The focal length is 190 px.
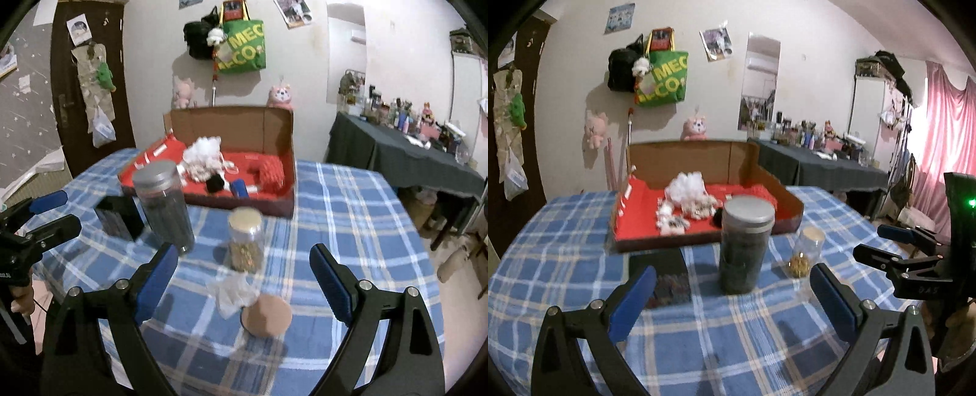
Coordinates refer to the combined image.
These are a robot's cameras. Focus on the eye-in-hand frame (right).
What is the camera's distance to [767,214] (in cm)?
19.4

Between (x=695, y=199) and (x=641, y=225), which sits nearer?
(x=641, y=225)

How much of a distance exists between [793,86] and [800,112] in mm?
247

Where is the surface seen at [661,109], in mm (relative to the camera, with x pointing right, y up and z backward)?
(-502, 722, -1121)

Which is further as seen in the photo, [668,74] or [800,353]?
[668,74]

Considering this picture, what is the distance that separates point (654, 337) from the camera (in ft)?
0.55

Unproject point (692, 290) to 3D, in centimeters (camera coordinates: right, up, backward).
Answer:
(-5.5, -11.1, -24.2)

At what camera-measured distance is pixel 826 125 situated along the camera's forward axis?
1560 mm

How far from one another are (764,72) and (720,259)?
1.53 m

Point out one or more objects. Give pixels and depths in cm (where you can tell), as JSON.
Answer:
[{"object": "black box", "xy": [668, 281], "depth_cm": 18.9}, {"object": "tall dark jar", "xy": [744, 243], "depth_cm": 19.7}, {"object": "cardboard box", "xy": [781, 198], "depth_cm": 42.4}, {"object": "blue checked tablecloth", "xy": [564, 243]}]

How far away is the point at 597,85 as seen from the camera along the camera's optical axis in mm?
829

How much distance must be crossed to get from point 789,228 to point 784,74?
4.935 ft

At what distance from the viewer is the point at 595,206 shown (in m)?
0.39

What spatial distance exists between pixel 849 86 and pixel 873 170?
3.415 feet

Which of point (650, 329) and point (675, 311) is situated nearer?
point (650, 329)

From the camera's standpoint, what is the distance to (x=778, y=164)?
41.60 inches

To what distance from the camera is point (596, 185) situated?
1.20 metres

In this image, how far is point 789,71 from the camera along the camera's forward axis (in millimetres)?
1219
